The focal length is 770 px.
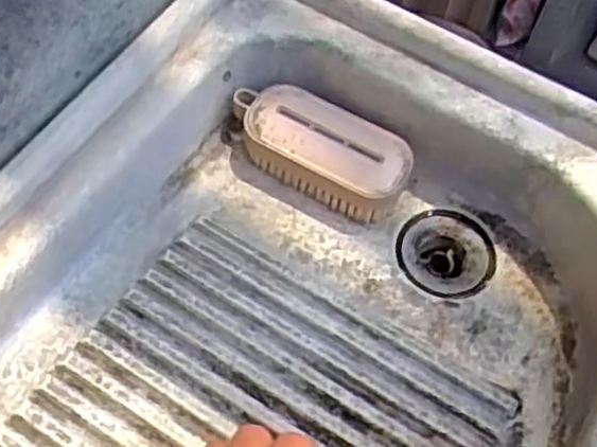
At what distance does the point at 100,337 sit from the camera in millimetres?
473

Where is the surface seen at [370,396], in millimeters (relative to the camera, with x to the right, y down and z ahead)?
(44, 107, 475)

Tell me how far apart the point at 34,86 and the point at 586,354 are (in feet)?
1.267

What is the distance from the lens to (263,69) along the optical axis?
0.556 meters

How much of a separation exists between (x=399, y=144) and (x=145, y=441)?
0.851 ft

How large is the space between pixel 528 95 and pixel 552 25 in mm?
1066

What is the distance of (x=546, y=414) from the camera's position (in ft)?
1.595

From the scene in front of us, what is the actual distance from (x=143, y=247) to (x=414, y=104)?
0.209m

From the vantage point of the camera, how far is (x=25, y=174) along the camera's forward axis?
45.9cm

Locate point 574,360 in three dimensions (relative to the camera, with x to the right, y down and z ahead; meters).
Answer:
(0.182, 0.091, 0.510)

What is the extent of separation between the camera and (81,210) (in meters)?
0.472

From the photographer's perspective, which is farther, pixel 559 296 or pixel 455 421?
pixel 559 296

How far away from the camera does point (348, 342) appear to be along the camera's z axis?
1.621 feet

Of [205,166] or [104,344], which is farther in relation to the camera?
[205,166]

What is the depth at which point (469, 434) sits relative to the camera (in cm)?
46.6

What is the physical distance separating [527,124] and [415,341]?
16.3 cm

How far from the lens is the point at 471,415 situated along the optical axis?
474 mm

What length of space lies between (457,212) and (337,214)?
0.292 feet

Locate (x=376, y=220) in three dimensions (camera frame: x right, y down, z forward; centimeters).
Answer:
(5.6, -0.2, 55.6)

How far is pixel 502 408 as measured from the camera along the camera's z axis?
0.482 meters

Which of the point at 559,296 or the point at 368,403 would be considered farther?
the point at 559,296
